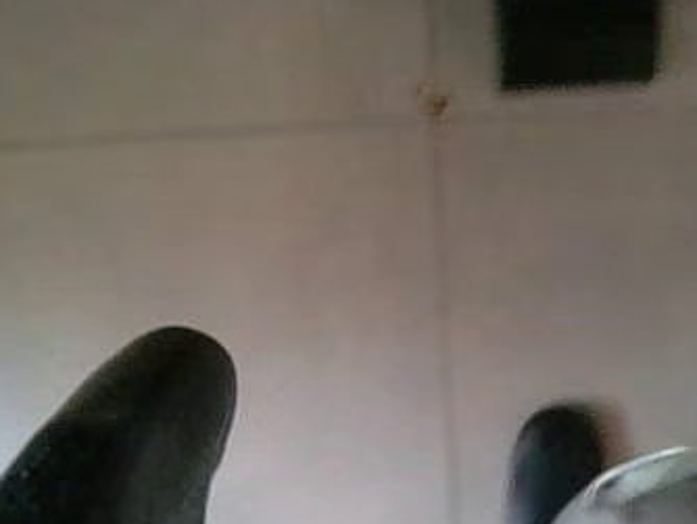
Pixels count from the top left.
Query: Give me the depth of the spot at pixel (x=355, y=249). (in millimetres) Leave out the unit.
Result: 651
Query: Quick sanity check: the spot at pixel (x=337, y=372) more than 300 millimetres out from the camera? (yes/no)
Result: Yes.
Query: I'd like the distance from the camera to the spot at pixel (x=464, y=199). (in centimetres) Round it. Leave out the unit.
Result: 64
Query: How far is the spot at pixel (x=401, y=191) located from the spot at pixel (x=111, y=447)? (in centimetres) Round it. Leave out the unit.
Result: 58
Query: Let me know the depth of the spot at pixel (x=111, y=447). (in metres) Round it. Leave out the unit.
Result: 0.07
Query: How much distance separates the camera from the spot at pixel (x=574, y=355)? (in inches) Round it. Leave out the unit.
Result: 25
